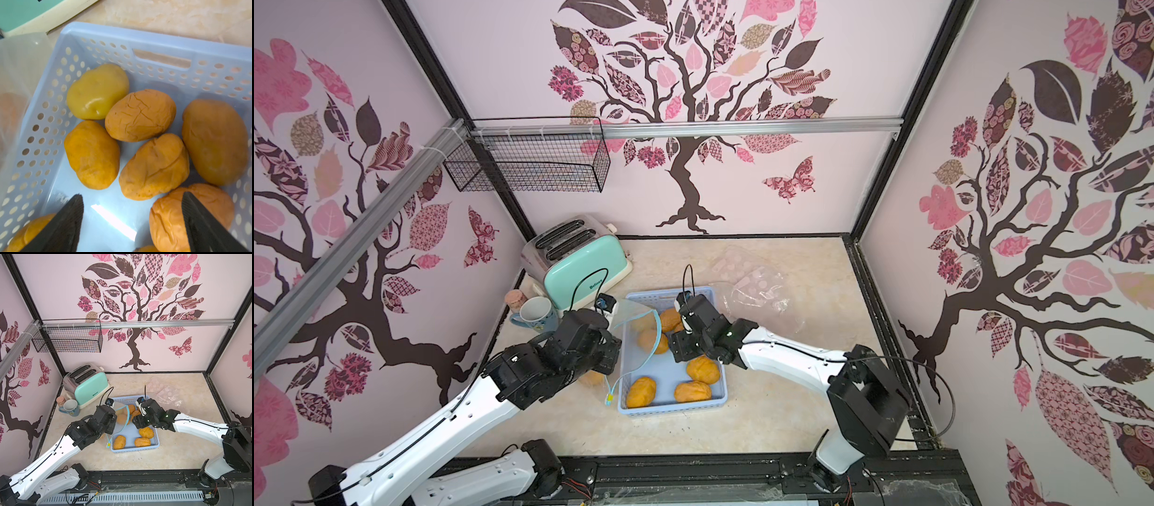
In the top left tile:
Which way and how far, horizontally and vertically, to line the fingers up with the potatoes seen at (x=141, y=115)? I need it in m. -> right by 0.008; up by 0.022
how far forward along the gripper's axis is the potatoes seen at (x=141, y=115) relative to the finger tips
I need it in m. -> 0.082
